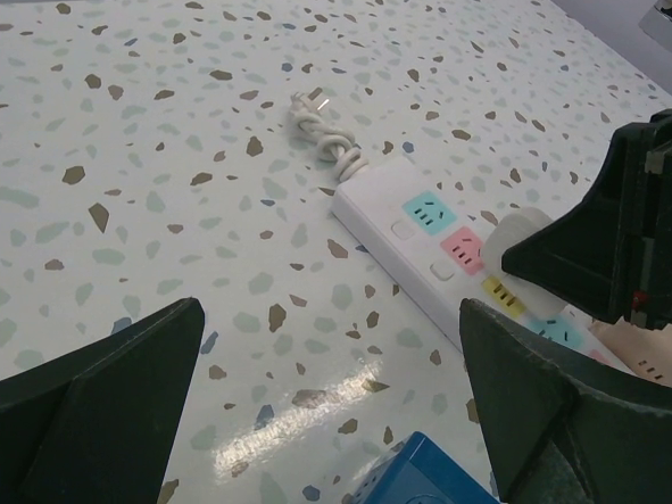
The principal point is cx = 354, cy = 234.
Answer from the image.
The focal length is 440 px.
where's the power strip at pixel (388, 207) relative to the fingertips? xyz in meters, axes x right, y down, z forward [0.034, -0.045, 0.194]
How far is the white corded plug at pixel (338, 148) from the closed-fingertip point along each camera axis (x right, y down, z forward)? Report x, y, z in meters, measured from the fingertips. [-0.006, -0.099, 0.239]
